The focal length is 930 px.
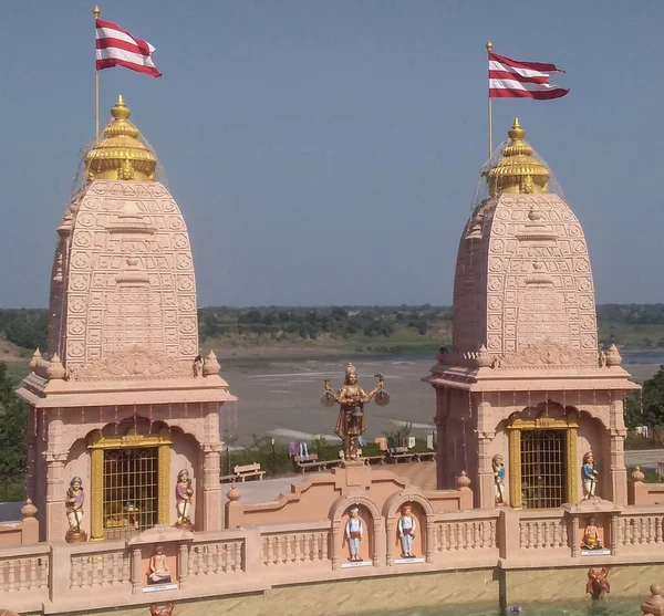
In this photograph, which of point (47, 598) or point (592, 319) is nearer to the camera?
point (47, 598)

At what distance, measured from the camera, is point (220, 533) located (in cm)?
1449

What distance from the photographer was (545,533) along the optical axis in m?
16.1

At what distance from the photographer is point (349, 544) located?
604 inches

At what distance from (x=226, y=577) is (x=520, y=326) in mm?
7638

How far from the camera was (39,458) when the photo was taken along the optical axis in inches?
667

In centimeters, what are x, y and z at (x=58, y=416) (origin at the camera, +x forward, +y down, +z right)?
(1565, 182, -459)

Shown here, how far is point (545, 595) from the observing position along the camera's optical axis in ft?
52.2

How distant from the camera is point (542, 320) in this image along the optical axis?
1844cm

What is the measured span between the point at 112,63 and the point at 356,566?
10.3m

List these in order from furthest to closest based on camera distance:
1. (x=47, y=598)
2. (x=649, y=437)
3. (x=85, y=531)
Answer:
(x=649, y=437)
(x=85, y=531)
(x=47, y=598)

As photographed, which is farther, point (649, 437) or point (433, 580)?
point (649, 437)

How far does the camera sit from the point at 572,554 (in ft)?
52.6

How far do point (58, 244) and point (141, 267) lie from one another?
2179 mm

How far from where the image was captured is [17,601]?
43.7 feet

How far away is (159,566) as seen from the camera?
14.0 m

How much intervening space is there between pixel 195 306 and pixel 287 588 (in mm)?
5347

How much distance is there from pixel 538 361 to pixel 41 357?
375 inches

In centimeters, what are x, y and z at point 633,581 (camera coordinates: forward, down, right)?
(1603, 470, 518)

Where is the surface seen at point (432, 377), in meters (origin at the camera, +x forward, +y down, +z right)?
(20.31, 1.52, 2.18)

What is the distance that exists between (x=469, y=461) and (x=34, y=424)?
27.2 ft

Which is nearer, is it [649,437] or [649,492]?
[649,492]

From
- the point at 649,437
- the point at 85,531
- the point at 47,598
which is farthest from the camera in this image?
the point at 649,437
